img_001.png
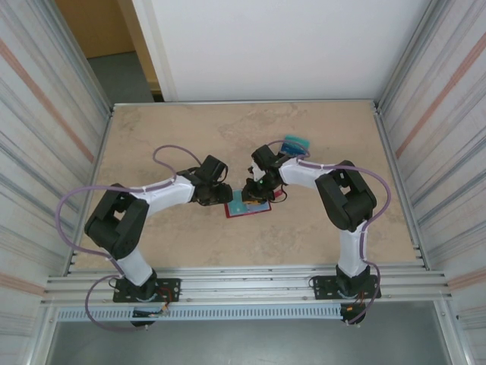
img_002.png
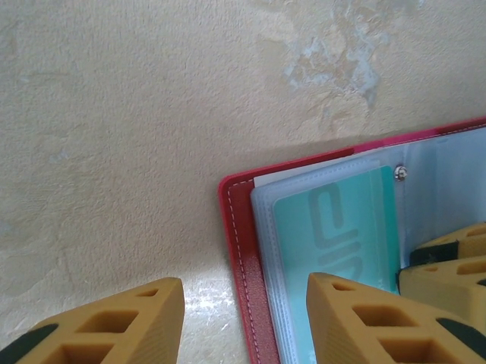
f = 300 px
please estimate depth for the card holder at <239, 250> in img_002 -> 11.1 centimeters or so.
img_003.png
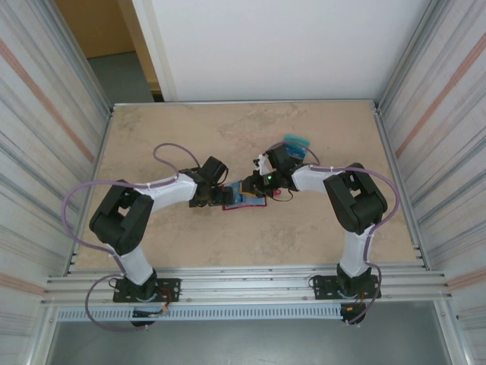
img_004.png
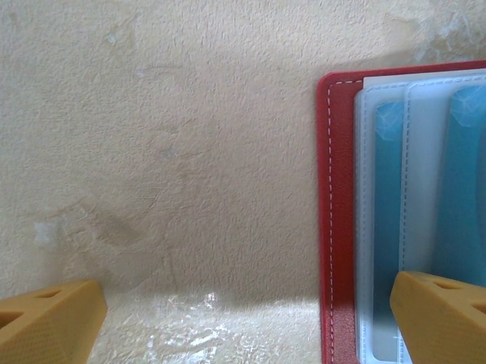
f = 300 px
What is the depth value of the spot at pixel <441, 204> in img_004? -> It's 9.1 centimeters away.
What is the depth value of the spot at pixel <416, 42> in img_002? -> Its depth is about 12.5 centimeters.
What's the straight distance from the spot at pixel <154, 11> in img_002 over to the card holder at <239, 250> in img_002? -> That's roughly 8.7 centimeters.
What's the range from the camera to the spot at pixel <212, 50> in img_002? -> The spot at pixel <212, 50> in img_002 sits about 10.2 centimeters away.
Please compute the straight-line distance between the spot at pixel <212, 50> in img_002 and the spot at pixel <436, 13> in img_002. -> They're about 10.0 centimeters apart.
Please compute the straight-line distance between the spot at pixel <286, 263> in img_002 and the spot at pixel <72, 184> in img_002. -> I'd say 7.7 centimeters.
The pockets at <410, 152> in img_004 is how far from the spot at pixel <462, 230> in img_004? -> roughly 3.0 centimeters
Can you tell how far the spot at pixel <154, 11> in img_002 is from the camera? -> Estimated at 9.5 centimeters.
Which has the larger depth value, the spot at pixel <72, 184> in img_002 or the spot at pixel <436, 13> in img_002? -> The spot at pixel <436, 13> in img_002, it's more distant.
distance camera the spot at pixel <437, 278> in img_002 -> 10.1 centimeters or so.
